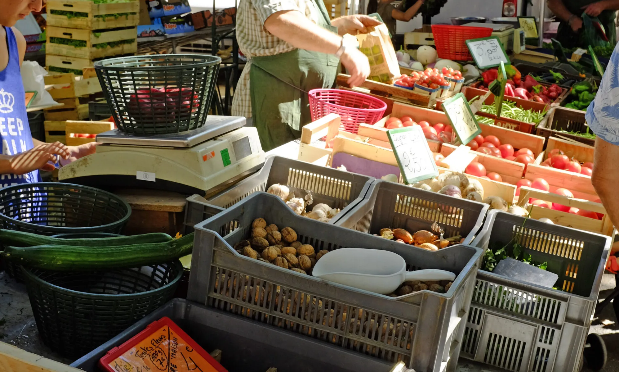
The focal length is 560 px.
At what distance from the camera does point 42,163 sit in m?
2.22

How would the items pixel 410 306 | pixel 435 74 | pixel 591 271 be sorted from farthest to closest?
pixel 435 74 > pixel 591 271 > pixel 410 306

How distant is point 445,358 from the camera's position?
162 cm

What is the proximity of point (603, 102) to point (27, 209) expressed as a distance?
6.77ft

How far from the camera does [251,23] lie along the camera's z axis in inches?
151

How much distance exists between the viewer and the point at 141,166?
2.29 m

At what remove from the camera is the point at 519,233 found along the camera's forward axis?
2316 millimetres

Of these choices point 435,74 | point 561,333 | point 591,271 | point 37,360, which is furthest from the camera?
point 435,74

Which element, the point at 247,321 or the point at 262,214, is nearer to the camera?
the point at 247,321

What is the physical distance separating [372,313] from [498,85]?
3.13m

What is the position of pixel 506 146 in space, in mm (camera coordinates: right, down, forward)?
(1334, -268, 3771)

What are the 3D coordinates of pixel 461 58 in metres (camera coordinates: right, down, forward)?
(1.69, -1.42, 6.20)

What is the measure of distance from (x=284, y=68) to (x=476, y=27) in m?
3.00

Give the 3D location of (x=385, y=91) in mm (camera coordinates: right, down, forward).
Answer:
(610, -756, 4465)

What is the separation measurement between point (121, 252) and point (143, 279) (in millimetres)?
205

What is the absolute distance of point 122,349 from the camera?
57.8 inches

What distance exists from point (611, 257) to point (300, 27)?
7.28 feet

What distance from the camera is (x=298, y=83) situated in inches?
162

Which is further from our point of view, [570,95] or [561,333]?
[570,95]

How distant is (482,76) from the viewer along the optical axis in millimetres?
5758

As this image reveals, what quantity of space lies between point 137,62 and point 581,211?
2.25 metres

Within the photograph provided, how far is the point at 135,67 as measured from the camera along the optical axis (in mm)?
2051
